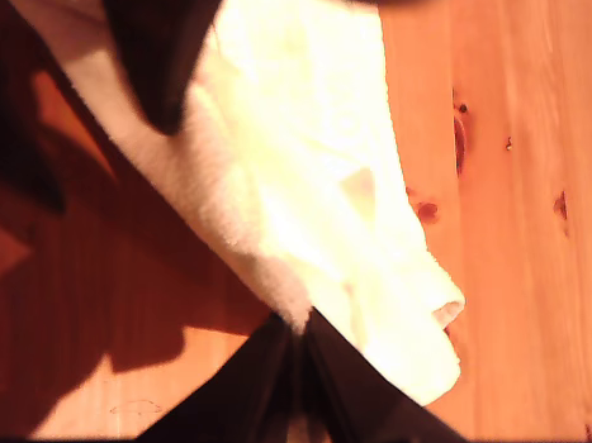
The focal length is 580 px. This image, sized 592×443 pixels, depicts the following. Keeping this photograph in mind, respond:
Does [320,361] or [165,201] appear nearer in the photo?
[320,361]

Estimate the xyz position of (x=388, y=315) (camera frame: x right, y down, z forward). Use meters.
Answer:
(0.030, 0.031, 0.190)

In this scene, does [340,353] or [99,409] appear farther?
[99,409]

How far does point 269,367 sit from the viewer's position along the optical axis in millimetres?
100

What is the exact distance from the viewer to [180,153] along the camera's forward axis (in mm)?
153

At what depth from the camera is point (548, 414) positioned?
1.114 feet

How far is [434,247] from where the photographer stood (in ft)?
1.02

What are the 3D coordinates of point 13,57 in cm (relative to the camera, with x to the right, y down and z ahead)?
(-10.5, -6.1, 21.2)

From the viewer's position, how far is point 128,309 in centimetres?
22.4

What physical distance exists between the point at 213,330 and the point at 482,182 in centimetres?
18.4

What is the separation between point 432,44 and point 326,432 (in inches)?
10.92

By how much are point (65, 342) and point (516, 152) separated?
276 mm

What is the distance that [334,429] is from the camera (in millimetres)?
91

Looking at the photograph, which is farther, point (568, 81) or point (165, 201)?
point (568, 81)

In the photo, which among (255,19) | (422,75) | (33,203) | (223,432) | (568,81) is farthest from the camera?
(568,81)

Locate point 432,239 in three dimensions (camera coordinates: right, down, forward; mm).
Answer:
(73, 10, 311)

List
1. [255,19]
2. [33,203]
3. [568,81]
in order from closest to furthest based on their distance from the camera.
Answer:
1. [33,203]
2. [255,19]
3. [568,81]

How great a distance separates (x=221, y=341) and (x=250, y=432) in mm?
164

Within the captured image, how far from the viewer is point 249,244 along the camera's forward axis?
5.62 inches

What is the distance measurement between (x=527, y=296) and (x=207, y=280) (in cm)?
20.2

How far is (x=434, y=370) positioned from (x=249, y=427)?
0.14 m

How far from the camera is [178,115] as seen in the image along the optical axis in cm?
15.1

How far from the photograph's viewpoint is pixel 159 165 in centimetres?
15.7
